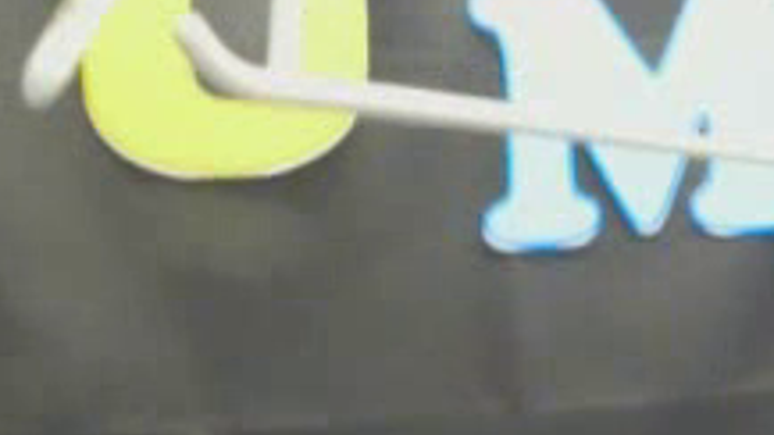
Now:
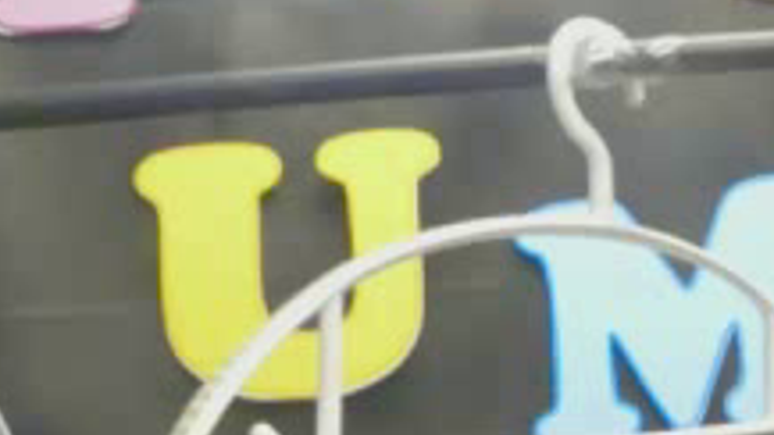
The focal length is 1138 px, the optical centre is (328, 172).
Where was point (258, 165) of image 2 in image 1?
out of view
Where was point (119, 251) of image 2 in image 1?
[36, 8]
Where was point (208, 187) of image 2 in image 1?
out of view
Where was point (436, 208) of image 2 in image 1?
out of view
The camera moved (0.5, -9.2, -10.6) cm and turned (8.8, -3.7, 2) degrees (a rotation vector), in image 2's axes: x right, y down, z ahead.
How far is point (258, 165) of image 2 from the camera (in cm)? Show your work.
Same point in image 1: out of view, so can't triangulate
Depth ≈ 123.8 cm
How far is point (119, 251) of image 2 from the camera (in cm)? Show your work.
Same point in image 1: (36, 8)
Lens distortion: too large to triangulate
Depth ≈ 121.4 cm
